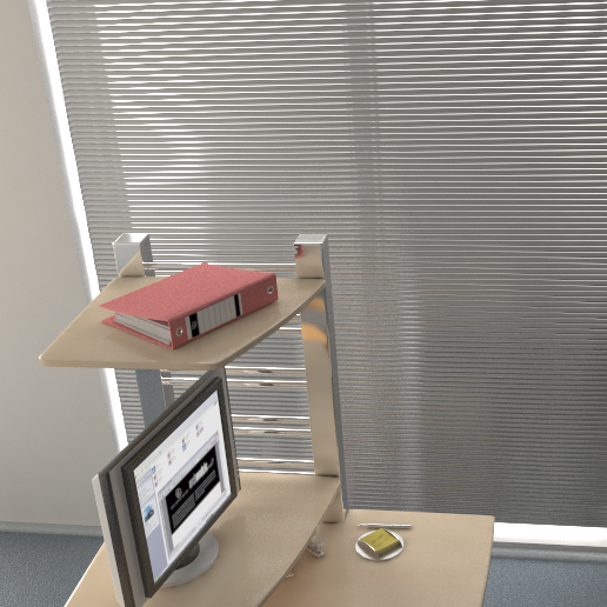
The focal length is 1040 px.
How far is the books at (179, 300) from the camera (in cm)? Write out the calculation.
Opposite edges: (127, 330), (267, 272)
Physical size: about 35.2 cm
Size in pixels = sqrt((267 - 127)^2 + (330 - 272)^2) = 152 px
Depth = focal length * physical size / size in pixels = 1040 * 35.2 / 152 = 240.8 cm
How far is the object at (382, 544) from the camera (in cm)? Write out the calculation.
Opposite edges: (355, 545), (403, 545)
Physical size: about 13.0 cm
Size in pixels = 403 - 355 = 48 px
Depth = focal length * physical size / size in pixels = 1040 * 13.0 / 48 = 281.7 cm
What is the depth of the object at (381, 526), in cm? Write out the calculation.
Opposite edges: (358, 525), (411, 526)
Physical size: about 14.8 cm
Size in pixels = sqrt((411 - 358)^2 + (526 - 525)^2) = 53 px
Depth = focal length * physical size / size in pixels = 1040 * 14.8 / 53 = 290.4 cm
